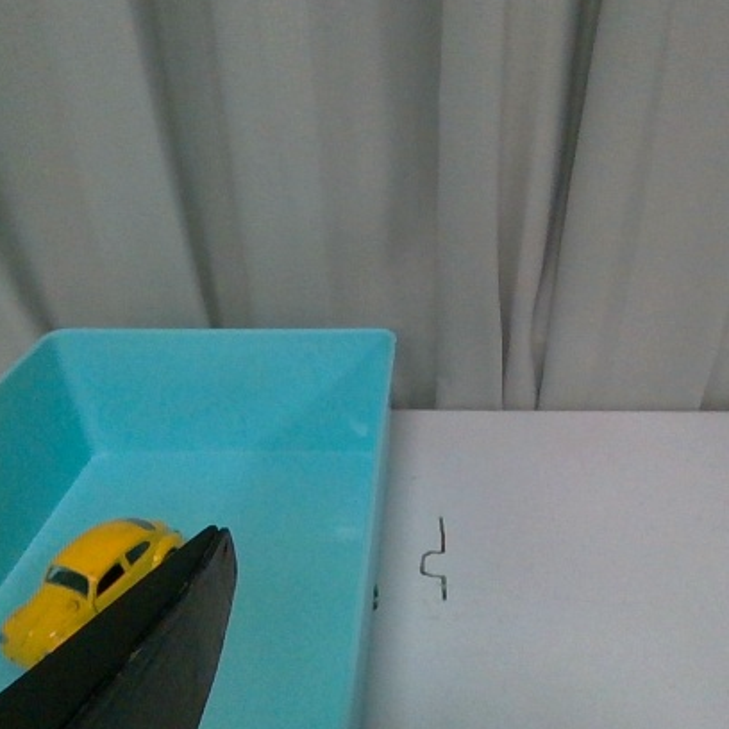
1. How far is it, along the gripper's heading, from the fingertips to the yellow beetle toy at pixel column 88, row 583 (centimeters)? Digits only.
18.3
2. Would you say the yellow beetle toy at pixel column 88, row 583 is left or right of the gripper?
left
